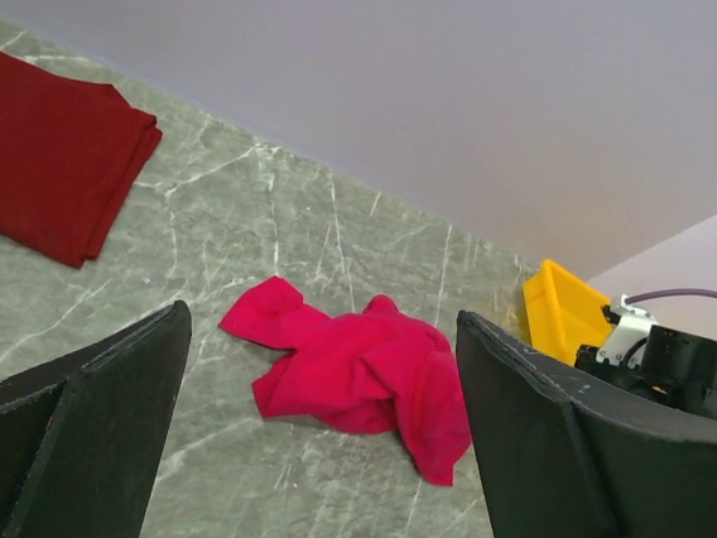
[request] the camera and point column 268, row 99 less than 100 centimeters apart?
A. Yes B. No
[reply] A.
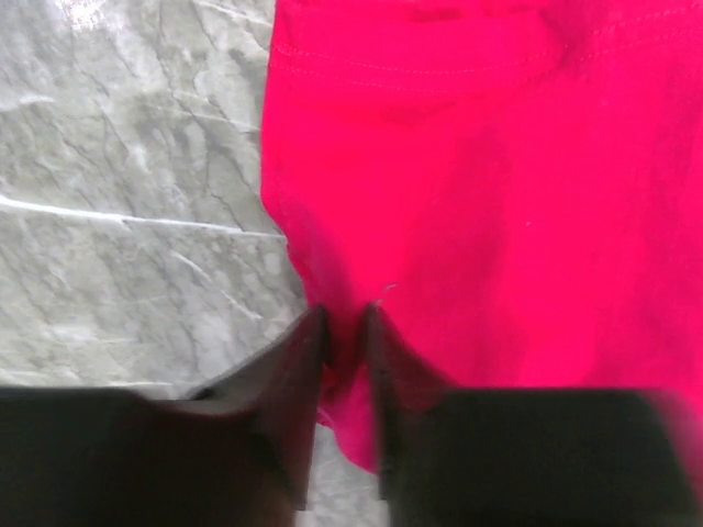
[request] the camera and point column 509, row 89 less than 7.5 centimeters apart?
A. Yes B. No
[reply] B.
